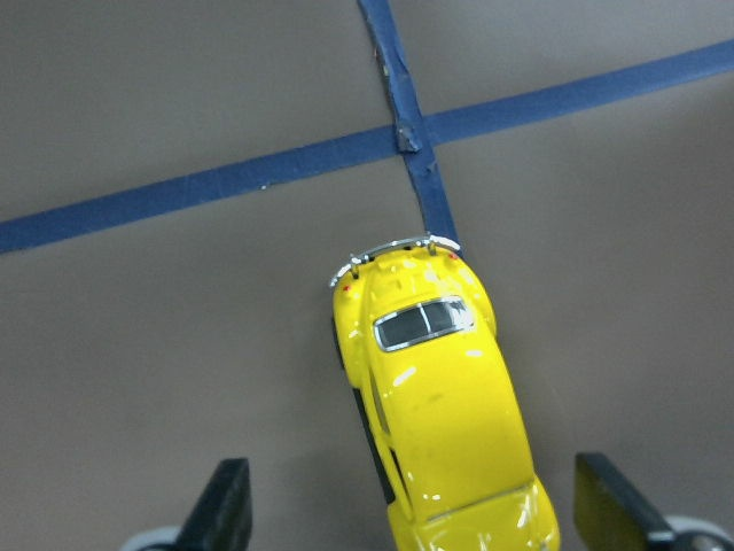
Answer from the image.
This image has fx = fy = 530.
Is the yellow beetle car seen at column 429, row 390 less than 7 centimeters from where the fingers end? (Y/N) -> Y.
